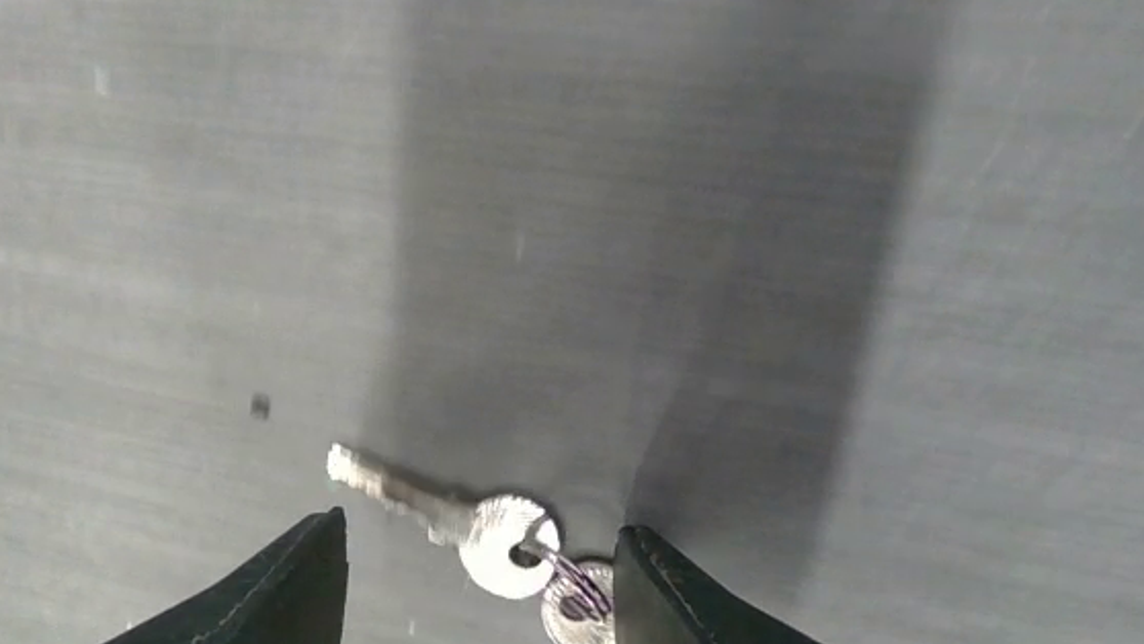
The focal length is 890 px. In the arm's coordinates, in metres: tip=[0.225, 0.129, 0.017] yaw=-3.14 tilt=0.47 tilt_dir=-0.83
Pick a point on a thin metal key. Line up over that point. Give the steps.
Thin metal key: at (486, 526)
Spot straight below the gripper: (486, 508)
Offset right in the image ≈ 0.000 m
Offset up in the image ≈ -0.004 m
Image right, in the arm's axes = (cos(yaw), sin(yaw)) = (cos(-3.14), sin(-3.14)) = (-1.000, -0.002)
Image up, in the arm's axes = (-sin(yaw), cos(yaw)) = (0.002, -1.000)
Move = offset right × image right + offset up × image up = 0.000 × (-1.000, -0.002) + (-0.004) × (0.002, -1.000) = (0.000, 0.004) m
Goal = tip + move = (0.225, 0.129) + (0.000, 0.004) = (0.225, 0.133) m
Length of the move = √(0.000² + 0.004²) = 0.004 m
Lined up already (within 0.02 m)? 0.004 < 0.02, so yes
